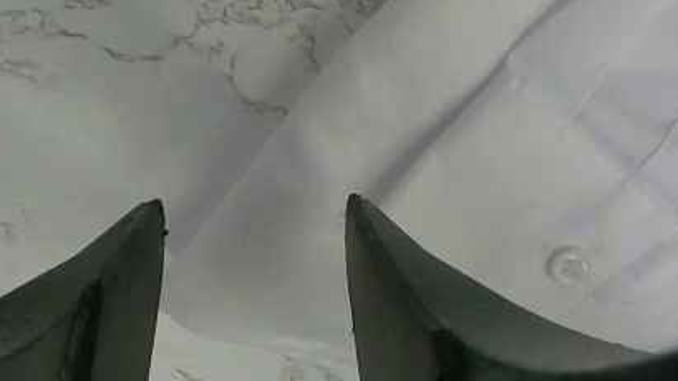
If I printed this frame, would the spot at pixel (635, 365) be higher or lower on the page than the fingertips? lower
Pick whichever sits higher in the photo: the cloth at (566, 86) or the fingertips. the cloth at (566, 86)
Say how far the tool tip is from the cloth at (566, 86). 9.2 cm
